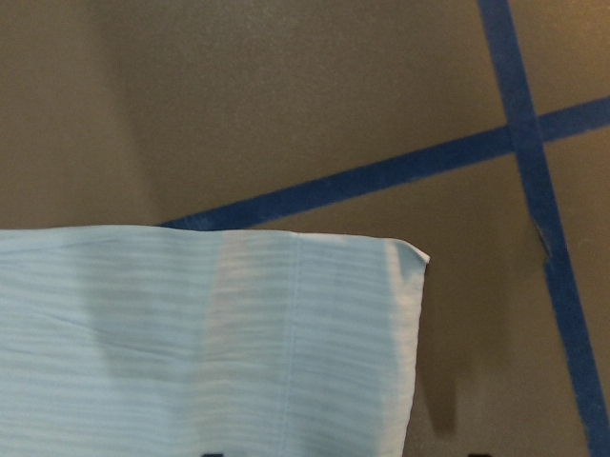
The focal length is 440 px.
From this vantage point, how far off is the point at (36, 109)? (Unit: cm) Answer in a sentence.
From the lens, the point at (36, 109) is about 16.2 centimeters away.
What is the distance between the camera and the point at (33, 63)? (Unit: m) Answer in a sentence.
In this image, the depth of the point at (33, 63) is roughly 0.161 meters.
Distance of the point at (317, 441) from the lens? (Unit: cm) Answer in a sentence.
The estimated depth of the point at (317, 441) from the camera is 15.8 centimeters.
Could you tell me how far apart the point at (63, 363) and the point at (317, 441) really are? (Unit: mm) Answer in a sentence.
The vector from the point at (63, 363) to the point at (317, 441) has a length of 98 millimeters.
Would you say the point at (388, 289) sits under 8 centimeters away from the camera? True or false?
False.
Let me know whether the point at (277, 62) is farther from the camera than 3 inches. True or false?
True.
